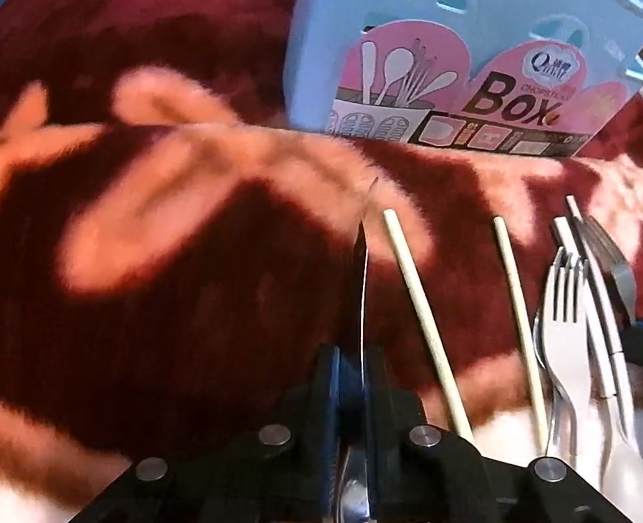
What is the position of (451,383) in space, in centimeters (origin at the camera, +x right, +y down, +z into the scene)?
(4.3, 4.1, 12.6)

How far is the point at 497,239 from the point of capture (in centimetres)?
15.9

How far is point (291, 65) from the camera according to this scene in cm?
16.8

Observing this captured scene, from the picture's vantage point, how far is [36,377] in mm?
102

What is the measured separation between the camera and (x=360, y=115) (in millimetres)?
162

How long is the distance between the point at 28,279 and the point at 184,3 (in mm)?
173

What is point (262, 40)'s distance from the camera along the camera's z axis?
0.191 meters

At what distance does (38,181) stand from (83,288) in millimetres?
52

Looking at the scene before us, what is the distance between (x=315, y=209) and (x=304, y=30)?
7.0 centimetres

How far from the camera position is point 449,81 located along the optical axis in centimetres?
14.4

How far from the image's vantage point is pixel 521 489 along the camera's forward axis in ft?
0.211

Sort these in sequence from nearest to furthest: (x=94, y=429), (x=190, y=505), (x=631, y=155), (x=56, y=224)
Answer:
(x=190, y=505), (x=94, y=429), (x=56, y=224), (x=631, y=155)

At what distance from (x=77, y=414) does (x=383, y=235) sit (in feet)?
0.406

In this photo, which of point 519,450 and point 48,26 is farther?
point 48,26

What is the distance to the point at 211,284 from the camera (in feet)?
0.418

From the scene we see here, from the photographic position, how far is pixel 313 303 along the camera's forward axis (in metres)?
0.132

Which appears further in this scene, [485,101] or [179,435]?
[485,101]

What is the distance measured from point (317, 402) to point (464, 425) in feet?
0.197

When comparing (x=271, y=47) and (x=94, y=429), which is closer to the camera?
(x=94, y=429)

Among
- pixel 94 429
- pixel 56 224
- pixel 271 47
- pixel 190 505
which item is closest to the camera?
pixel 190 505

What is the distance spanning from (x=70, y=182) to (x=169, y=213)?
0.045 m

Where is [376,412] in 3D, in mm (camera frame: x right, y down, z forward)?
(13, 36, 89)

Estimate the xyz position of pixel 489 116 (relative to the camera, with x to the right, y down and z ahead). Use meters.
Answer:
(0.076, -0.067, 0.164)
